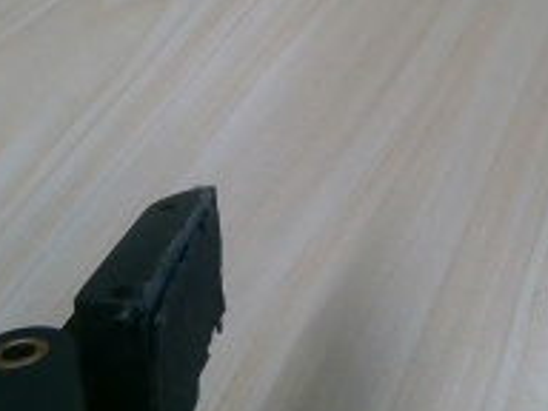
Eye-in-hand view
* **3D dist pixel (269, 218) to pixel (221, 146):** 2.9 centimetres
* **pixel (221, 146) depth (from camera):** 19.5 centimetres
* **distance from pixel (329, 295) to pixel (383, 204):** 3.6 centimetres
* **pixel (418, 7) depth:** 23.8 centimetres
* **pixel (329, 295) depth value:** 17.2 centimetres
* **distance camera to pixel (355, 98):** 21.1 centimetres
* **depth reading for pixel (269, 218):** 18.4 centimetres
